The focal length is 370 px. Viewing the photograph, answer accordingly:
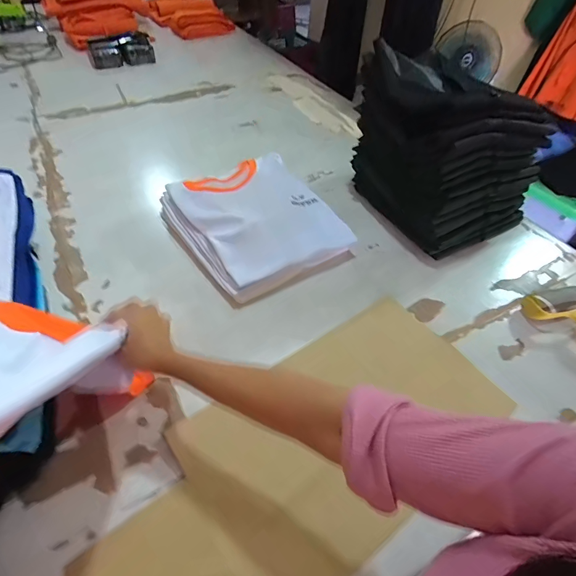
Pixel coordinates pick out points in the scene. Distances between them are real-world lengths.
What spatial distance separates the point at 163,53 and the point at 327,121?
896mm

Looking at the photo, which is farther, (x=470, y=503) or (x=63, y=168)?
(x=63, y=168)

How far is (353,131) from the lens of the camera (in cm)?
112.0

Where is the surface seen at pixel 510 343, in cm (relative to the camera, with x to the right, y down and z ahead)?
(38.8, 9.7, 64.2)

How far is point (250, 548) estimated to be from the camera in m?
0.421

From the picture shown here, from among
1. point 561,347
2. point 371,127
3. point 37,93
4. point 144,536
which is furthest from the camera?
point 37,93

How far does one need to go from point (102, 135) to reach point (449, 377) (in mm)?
1147

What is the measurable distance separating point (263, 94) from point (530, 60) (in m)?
1.548

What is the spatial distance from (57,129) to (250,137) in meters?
0.573

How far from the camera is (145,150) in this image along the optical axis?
45.53 inches

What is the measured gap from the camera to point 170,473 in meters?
0.474

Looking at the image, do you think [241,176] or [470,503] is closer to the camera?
[470,503]

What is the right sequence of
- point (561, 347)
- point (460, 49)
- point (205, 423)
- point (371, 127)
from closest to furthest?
point (205, 423) < point (561, 347) < point (371, 127) < point (460, 49)

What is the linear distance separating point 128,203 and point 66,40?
98.7cm

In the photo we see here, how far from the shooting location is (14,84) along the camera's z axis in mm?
1296

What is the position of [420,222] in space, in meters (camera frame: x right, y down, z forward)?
(0.271, -0.134, 0.754)

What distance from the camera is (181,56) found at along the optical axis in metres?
1.556

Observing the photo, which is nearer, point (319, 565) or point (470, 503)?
point (470, 503)

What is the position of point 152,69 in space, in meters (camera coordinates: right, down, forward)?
(-0.532, -0.857, 1.450)

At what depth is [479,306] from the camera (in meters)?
0.757

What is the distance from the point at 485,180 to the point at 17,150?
1.209 m

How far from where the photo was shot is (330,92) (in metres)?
1.328

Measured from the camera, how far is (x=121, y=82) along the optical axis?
1.346 meters
